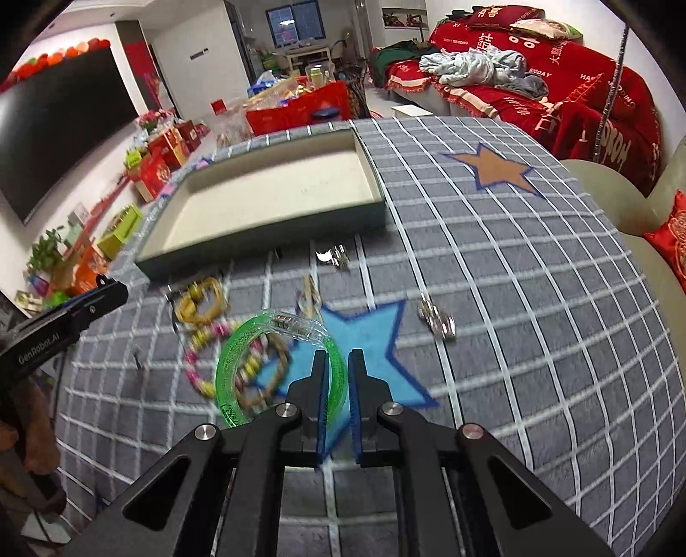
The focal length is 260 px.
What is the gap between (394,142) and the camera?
0.362m

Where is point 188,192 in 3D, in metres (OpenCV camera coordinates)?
(-0.248, -0.168, 0.369)

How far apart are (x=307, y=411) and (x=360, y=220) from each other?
191mm

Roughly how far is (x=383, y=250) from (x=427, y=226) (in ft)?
0.175

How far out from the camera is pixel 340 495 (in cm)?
12.7

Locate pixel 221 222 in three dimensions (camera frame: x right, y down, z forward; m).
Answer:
(-0.144, -0.089, 0.302)

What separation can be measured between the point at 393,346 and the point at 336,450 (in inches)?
3.20

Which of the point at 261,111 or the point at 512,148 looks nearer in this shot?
the point at 512,148

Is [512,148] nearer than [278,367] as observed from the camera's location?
No

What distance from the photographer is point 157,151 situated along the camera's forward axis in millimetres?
1758

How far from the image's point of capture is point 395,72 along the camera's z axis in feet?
5.459

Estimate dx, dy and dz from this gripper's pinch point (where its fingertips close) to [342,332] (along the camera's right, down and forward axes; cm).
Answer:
(0.4, -0.8, 6.3)

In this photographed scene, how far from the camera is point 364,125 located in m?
0.421

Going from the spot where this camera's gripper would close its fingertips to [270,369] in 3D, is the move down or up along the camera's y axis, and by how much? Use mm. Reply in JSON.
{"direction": "down", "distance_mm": 20}

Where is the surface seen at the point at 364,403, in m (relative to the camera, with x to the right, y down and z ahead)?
(0.009, 0.036, 0.080)

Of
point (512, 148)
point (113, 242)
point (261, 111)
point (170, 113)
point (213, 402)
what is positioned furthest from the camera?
point (170, 113)

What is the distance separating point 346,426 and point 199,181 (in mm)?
421

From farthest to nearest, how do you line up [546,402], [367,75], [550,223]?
[367,75] > [550,223] > [546,402]

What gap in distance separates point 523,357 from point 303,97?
85.3 centimetres

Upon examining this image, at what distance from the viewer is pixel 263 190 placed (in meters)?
0.324

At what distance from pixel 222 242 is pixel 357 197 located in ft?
0.499

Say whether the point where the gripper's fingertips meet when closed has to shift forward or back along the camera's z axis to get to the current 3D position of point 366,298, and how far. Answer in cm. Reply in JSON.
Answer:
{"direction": "forward", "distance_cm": 7.6}

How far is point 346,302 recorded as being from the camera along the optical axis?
0.206 meters

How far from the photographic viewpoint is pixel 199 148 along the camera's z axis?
2300mm

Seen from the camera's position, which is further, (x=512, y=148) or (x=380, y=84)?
(x=380, y=84)

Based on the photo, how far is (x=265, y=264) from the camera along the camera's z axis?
246 mm

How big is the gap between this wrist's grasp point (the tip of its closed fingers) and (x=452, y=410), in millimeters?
85
